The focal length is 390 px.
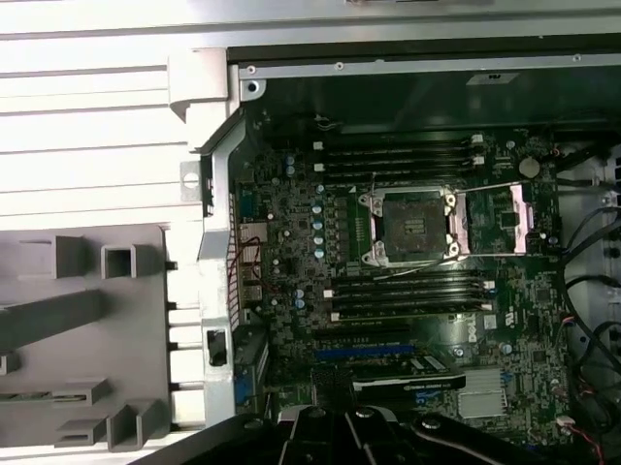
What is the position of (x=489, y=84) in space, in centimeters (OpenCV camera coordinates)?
(12.2, -10.3, 25.8)

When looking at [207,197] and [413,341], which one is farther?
[413,341]

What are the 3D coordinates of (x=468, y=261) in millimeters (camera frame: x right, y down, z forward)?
(152, 23, 365)

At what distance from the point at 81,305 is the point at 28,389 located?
0.363 feet

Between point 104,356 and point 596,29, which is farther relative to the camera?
point 596,29

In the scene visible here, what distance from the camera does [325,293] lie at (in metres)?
0.343

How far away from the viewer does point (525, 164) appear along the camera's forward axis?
36.3cm

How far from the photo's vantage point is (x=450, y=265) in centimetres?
36.3

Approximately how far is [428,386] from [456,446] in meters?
0.210

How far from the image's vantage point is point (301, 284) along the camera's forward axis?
1.182 feet

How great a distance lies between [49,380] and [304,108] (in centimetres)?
35.0

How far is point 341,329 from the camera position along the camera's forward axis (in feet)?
1.177

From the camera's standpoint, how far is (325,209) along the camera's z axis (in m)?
0.362

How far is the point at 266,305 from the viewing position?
358 mm

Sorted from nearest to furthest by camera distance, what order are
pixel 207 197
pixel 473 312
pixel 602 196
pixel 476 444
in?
pixel 476 444 < pixel 207 197 < pixel 473 312 < pixel 602 196

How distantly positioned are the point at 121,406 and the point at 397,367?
26.4 cm

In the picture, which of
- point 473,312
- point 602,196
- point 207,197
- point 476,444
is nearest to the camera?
point 476,444

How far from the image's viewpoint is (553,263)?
367mm

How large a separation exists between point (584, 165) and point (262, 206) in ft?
1.076

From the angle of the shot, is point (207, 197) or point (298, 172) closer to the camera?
point (207, 197)

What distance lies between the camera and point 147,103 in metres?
0.384

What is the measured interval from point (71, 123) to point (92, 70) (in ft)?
0.192

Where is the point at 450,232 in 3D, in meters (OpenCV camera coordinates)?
(0.133, -0.003, 0.360)
